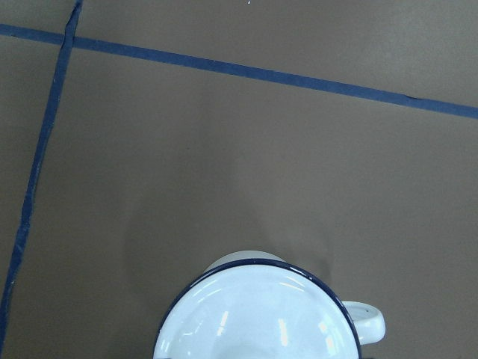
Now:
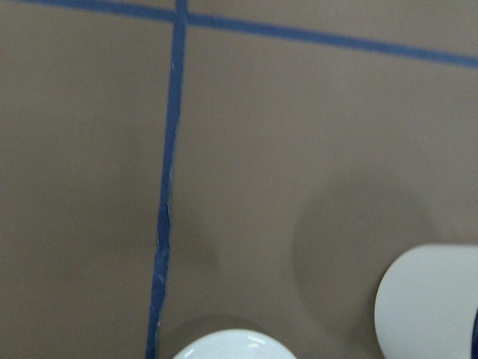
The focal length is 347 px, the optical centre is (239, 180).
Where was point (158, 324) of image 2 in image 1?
[12, 283]
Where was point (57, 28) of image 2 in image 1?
out of view
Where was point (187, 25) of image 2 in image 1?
[71, 46]
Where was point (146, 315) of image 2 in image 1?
[4, 275]
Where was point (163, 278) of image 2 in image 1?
[21, 249]
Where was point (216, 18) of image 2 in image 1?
[97, 41]
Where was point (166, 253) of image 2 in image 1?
[26, 230]
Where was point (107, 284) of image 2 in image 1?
out of view
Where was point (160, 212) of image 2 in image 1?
[27, 197]
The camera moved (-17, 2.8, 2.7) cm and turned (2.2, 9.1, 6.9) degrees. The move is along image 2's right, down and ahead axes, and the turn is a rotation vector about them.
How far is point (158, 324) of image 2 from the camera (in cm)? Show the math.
Same point in image 1: (12, 283)
Lens distortion: small
Without the rotation = (12, 283) rotated by (-2.2, -9.1, -6.9) degrees = (-63, 346)
Disparity in x = -63 - 158 = -221 px
Pixels from centre = -63 - 239 = -302 px
Depth = (focal length * move right - pixels from centre * move ahead) / disparity = (347 * (-17) - (-302) * 2.7) / (-221) = (-5899 - (-815.4)) / (-221) = -5083.6 / (-221) = 23.0 cm
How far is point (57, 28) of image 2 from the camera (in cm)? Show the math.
Same point in image 1: out of view, so can't triangulate
Depth ≈ 24.1 cm
